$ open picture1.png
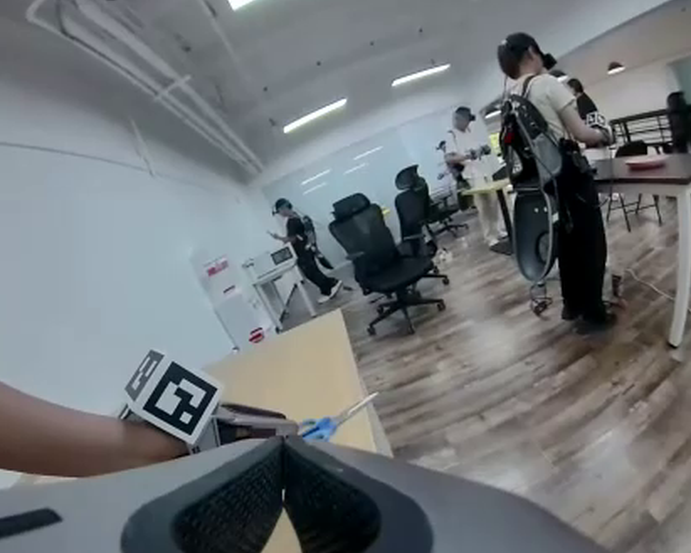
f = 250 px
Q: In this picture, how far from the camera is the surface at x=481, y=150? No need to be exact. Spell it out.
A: two hundred seventy centimetres
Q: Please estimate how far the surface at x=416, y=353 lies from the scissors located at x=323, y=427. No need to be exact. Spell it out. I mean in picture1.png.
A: one hundred forty-nine centimetres
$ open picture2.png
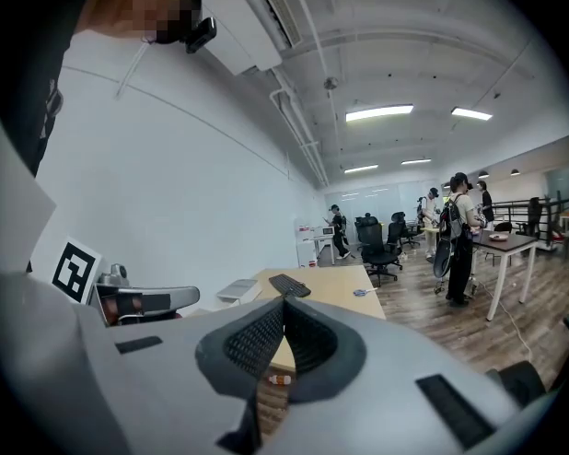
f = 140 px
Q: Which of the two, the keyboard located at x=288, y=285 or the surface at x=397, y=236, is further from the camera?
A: the surface at x=397, y=236
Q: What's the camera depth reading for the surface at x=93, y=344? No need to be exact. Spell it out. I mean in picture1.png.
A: seventy-one centimetres
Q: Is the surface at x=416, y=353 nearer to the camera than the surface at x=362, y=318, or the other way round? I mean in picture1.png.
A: the surface at x=416, y=353
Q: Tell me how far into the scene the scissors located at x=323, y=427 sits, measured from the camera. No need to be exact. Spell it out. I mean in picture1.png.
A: thirty-two centimetres
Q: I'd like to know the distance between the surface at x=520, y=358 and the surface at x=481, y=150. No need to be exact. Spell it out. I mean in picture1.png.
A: two hundred forty centimetres
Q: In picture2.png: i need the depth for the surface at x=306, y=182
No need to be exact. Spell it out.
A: three hundred ninety-five centimetres
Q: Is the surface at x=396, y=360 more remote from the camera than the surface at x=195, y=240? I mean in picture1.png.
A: no
